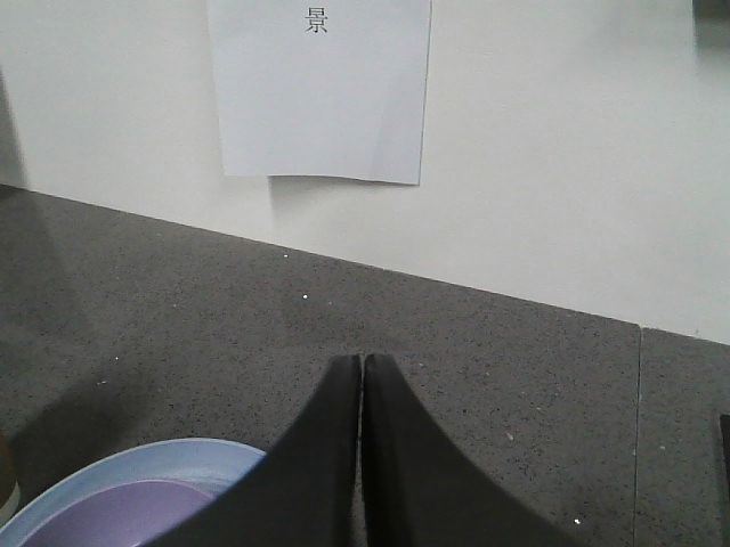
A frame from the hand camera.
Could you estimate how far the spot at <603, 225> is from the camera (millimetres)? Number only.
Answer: 523
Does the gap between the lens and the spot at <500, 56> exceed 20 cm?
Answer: Yep.
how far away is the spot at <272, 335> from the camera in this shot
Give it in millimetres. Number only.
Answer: 545
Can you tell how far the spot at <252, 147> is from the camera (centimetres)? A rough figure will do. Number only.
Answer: 59
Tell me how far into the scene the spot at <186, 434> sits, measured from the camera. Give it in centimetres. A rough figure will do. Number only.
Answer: 44
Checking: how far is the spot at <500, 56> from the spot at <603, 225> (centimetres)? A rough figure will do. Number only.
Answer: 18
